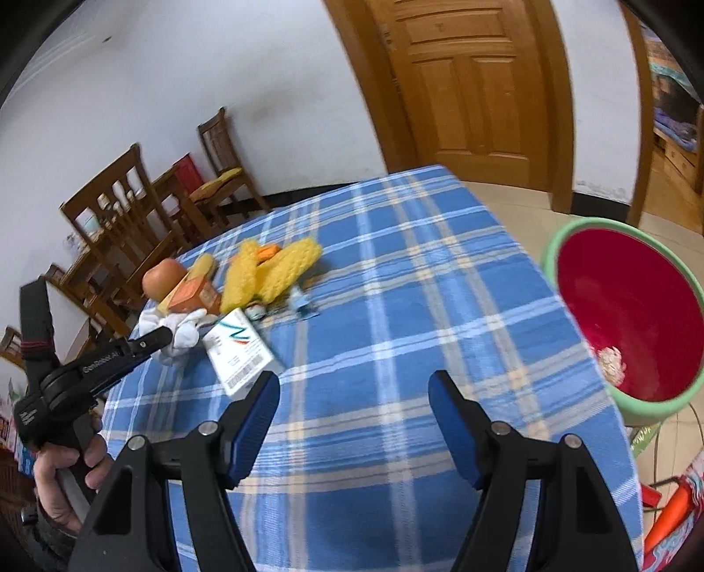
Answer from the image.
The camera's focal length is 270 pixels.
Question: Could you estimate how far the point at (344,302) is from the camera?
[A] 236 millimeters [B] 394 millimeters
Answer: [A] 236 millimeters

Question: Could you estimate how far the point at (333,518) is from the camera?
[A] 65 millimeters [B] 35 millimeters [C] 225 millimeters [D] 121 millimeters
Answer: [D] 121 millimeters

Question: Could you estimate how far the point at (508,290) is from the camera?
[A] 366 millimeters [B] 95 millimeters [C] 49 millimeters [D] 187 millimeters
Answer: [D] 187 millimeters

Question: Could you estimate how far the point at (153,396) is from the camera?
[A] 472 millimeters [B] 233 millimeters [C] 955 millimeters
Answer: [B] 233 millimeters

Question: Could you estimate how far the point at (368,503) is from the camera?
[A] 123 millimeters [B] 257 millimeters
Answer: [A] 123 millimeters

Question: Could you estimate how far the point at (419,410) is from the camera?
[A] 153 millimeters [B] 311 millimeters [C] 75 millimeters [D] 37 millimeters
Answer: [A] 153 millimeters

